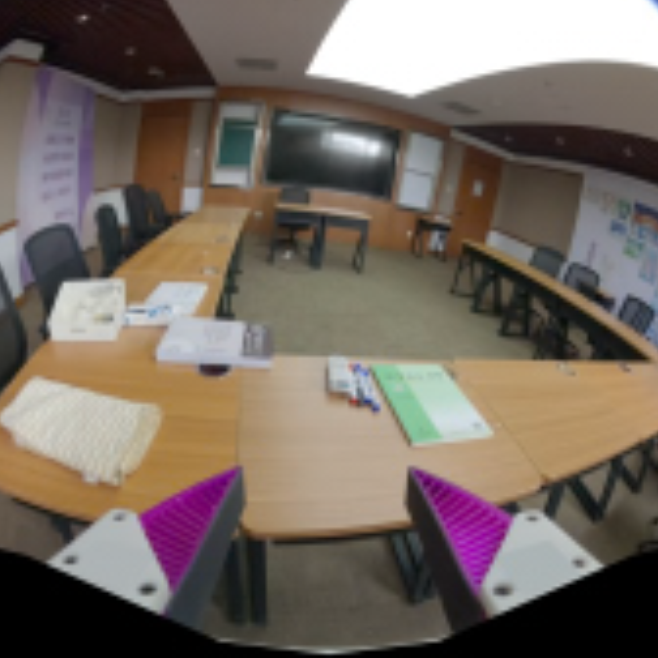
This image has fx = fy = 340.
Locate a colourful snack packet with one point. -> no colourful snack packet in view
Point to the cream towel, then give the depth in centimeters. -> (76, 424), 47 cm
Point to a screen. -> (327, 150)
So is the spot at pixel (554, 236) further from the camera than 300 cm, would you say? Reply YES or NO. -> YES
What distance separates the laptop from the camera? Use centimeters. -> no laptop visible
